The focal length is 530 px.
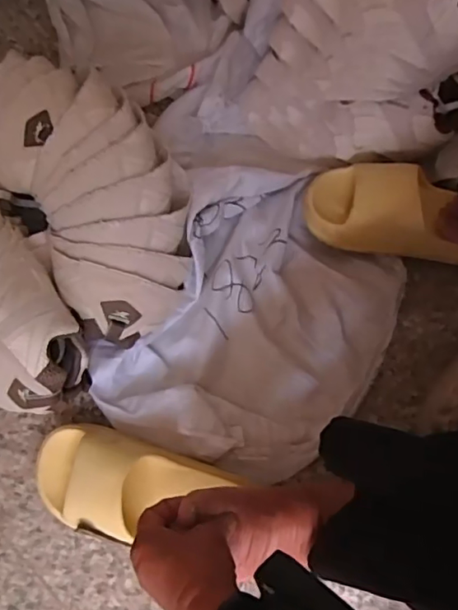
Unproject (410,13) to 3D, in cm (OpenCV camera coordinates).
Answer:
(17.5, -28.1, 52.8)

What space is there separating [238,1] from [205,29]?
60 millimetres

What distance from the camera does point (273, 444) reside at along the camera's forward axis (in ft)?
1.87

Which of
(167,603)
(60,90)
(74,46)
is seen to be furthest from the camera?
(74,46)

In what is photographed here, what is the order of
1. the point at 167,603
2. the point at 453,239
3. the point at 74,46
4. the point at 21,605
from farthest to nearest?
the point at 74,46, the point at 453,239, the point at 21,605, the point at 167,603

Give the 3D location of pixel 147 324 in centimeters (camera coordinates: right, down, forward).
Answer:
(-9.0, 2.2, 57.5)

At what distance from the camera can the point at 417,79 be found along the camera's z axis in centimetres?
57.8

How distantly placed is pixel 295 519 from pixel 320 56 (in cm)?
49.5

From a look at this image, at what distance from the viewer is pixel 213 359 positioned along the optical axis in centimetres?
59.8

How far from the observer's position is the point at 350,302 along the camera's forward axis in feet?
2.08

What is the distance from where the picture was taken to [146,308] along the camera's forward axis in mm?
564

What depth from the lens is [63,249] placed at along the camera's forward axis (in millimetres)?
567

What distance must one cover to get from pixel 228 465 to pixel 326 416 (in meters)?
0.12

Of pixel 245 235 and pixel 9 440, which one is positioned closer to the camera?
pixel 9 440

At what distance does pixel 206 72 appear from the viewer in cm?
73.9

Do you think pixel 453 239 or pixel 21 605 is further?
pixel 453 239

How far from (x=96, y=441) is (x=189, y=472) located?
9.9cm

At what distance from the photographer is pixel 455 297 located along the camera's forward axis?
646mm

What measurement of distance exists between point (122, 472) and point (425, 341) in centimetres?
37.5

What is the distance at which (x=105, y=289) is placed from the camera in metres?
0.55

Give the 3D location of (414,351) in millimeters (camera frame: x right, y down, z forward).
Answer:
(215, 54, 626)

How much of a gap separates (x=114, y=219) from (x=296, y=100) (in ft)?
0.95

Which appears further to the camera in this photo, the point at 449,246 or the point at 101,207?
the point at 449,246
